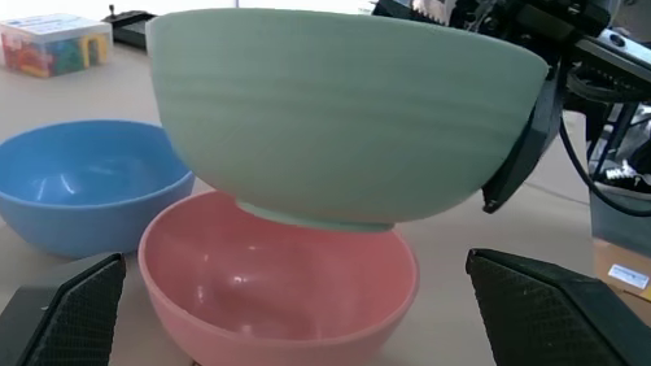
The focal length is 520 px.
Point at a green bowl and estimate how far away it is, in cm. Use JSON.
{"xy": [336, 121], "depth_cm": 13.9}
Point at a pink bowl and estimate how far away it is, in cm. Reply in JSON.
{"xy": [275, 305], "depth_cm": 28.1}
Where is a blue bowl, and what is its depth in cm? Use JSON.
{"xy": [79, 188], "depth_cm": 36.8}
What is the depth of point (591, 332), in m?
0.066
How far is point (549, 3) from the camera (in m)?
0.195
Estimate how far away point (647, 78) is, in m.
0.198
